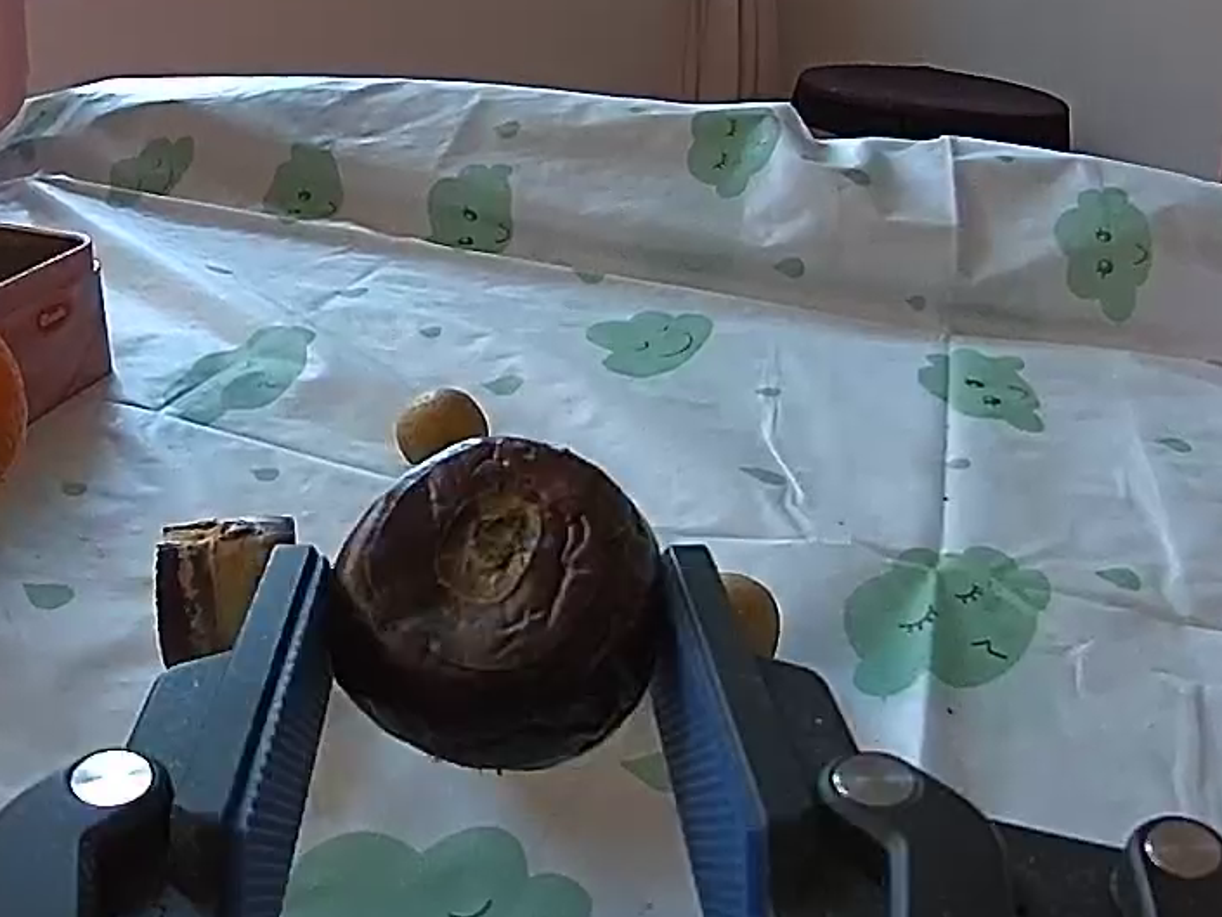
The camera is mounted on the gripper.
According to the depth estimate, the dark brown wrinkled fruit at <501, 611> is 4 inches from the camera.
